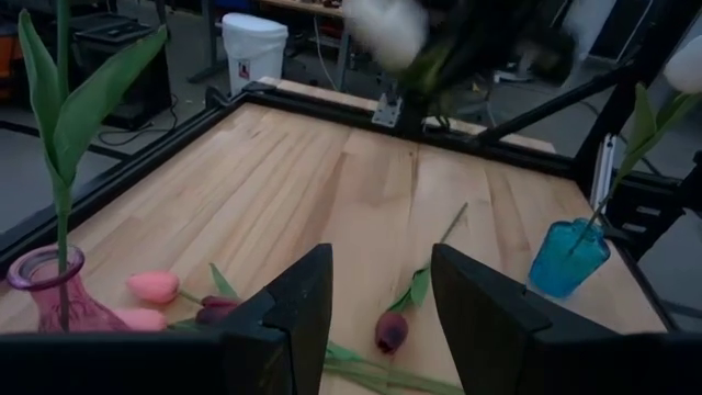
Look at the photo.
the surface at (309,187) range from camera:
570 millimetres
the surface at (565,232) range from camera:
439 millimetres
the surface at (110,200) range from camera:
467 millimetres
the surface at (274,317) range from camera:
62 millimetres
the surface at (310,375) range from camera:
77 millimetres
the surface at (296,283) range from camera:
77 millimetres
